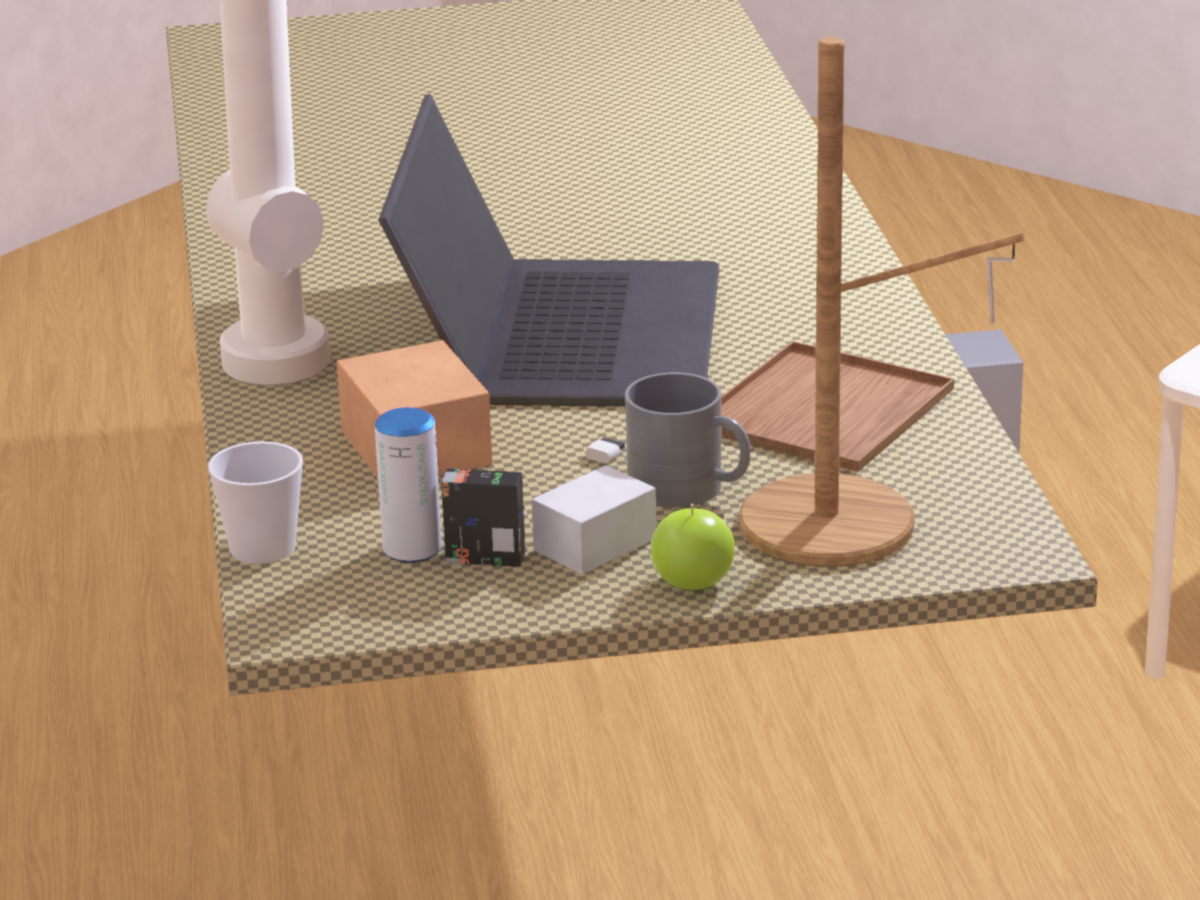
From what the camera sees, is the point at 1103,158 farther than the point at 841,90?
Yes

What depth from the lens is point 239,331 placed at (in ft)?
10.224

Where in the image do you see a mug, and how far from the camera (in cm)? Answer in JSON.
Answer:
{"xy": [679, 438], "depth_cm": 279.6}

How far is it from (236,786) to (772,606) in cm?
158.3

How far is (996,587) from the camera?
2682 millimetres

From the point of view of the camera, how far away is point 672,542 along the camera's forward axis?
2656mm

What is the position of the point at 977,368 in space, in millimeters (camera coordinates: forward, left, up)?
(4465, -551, 119)

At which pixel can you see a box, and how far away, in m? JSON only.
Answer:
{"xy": [593, 519], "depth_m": 2.706}

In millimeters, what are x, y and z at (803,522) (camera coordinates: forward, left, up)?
(2768, -184, -66)

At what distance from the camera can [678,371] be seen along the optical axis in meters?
3.060

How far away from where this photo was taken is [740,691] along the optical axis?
13.979 feet

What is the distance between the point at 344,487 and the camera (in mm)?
2881

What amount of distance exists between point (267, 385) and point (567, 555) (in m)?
0.493

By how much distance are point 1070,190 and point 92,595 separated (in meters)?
2.227

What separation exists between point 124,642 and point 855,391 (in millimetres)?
1714

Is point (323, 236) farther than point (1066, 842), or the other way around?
point (1066, 842)

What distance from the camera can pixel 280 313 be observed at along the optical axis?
3067mm

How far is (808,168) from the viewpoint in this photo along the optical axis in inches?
140.42

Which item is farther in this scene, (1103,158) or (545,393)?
(1103,158)
